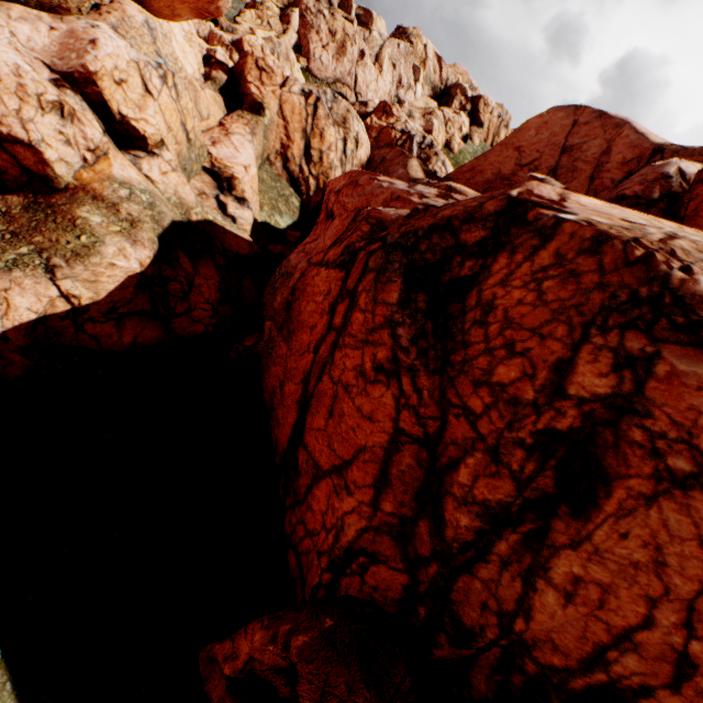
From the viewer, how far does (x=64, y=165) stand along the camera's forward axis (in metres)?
12.6

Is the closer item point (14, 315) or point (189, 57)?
point (14, 315)

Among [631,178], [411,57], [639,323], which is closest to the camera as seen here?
[639,323]

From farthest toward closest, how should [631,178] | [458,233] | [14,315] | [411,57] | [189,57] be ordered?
[411,57] > [189,57] > [631,178] > [14,315] > [458,233]

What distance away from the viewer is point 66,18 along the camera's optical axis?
1352 cm

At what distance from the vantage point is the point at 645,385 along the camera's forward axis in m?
6.20

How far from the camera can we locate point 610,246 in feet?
22.5

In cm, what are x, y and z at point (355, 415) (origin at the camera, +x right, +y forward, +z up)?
(10, 908, -166)

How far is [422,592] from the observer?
8203mm

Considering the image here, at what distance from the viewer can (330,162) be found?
2809cm

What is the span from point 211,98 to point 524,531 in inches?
1200

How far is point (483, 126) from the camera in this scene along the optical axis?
58.1 meters

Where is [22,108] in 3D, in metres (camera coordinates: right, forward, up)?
(-10.74, 11.48, 7.94)

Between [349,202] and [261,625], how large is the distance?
13.8 metres

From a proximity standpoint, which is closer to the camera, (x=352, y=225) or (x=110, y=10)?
(x=352, y=225)

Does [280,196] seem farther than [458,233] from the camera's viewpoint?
Yes

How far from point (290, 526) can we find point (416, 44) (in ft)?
215

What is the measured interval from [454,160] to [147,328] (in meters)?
52.5

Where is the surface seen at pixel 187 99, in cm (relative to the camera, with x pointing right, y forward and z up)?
(-805, 1723, 1236)

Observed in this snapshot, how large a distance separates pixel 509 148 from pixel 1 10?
33047 millimetres

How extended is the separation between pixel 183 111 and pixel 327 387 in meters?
16.2

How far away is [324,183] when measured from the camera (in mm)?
28109

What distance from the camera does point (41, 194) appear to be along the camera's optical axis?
41.7 ft
